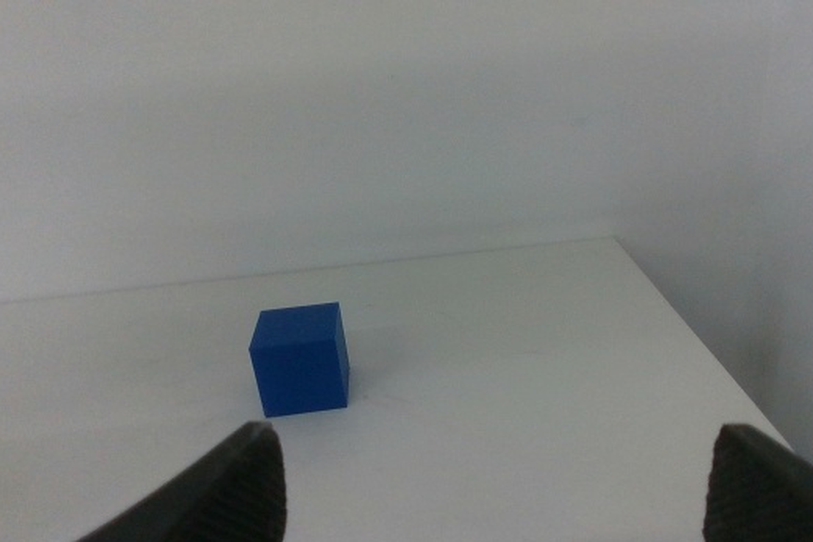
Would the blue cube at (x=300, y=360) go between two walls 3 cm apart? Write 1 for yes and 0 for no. 0
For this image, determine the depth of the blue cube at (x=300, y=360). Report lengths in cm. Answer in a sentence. Along the camera's viewing axis, the blue cube at (x=300, y=360) is 43.4 cm out.
